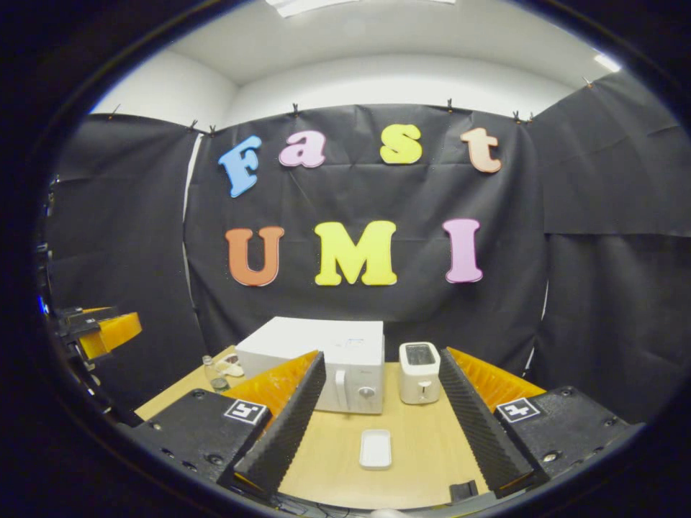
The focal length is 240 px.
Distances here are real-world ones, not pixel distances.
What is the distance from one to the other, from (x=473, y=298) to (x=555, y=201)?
665 millimetres

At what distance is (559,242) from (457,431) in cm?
95.7

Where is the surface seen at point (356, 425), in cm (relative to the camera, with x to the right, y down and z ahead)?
(1.2, 52.3, 48.2)

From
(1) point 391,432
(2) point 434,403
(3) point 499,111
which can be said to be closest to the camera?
(1) point 391,432

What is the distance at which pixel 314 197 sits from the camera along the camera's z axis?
101.1 cm

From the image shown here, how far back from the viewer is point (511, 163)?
808mm

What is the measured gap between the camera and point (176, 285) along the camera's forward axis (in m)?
0.919

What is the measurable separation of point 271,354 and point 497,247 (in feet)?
3.231

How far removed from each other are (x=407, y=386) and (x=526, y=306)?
74.3 centimetres

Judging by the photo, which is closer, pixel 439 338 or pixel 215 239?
pixel 439 338

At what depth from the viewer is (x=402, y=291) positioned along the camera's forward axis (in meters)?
0.943

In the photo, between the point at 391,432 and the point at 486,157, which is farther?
the point at 486,157

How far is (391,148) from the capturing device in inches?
37.07

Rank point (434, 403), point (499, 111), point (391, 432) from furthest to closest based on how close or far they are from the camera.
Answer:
point (499, 111) > point (434, 403) > point (391, 432)

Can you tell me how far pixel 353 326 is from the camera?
0.707 m

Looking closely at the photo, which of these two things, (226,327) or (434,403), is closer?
(434,403)

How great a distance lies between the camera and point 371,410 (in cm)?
50.3

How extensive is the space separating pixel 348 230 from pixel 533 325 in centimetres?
105.2

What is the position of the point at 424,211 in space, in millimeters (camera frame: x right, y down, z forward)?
(332, -231, 929)

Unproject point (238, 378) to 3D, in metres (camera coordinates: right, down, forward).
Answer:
(-0.426, 0.506, 0.700)

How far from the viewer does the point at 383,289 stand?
964mm

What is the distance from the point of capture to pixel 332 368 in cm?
49.9

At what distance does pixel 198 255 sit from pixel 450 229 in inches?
49.31
